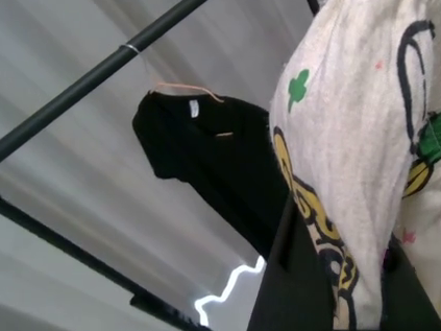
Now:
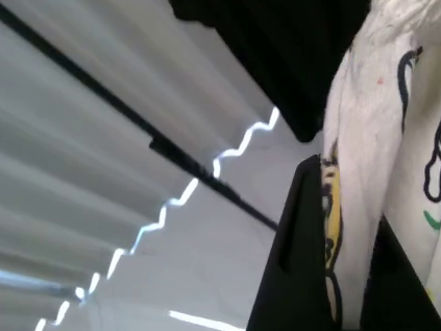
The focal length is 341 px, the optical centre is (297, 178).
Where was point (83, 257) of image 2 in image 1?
out of view
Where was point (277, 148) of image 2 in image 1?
hidden
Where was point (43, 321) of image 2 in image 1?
out of view
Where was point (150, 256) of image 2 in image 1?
out of view
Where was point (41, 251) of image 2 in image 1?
out of view
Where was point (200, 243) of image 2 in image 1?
out of view
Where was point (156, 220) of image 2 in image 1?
out of view
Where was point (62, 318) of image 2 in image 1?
out of view
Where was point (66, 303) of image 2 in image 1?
out of view
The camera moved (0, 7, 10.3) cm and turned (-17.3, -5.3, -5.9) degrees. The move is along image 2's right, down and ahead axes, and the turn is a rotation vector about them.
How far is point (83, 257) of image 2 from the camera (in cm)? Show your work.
Match in image 1: out of view, so can't triangulate
Depth ≈ 147.4 cm
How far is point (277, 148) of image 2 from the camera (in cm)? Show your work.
Match in image 1: hidden, so can't triangulate
Depth ≈ 155.8 cm
